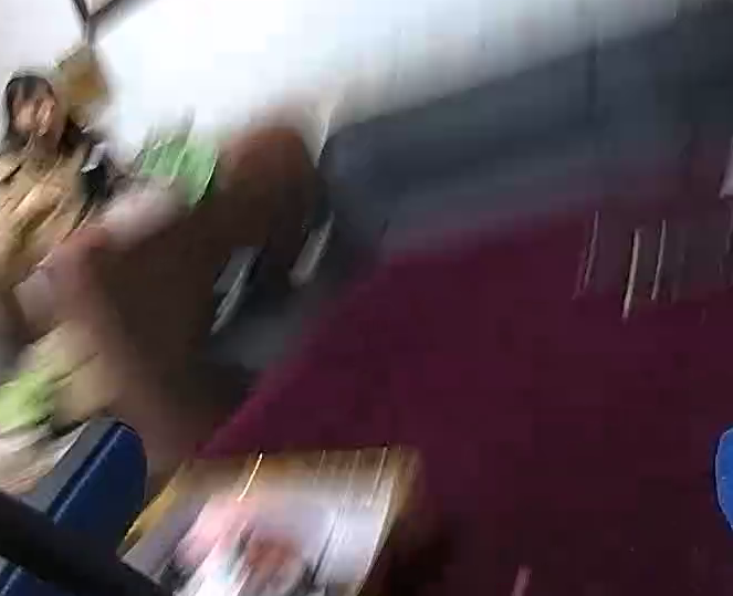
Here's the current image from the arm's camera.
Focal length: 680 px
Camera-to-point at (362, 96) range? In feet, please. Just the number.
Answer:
6.5
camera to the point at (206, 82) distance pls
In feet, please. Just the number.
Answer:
7.3
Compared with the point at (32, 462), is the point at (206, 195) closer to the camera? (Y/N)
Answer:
Y
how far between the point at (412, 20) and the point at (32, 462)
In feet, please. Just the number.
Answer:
5.9
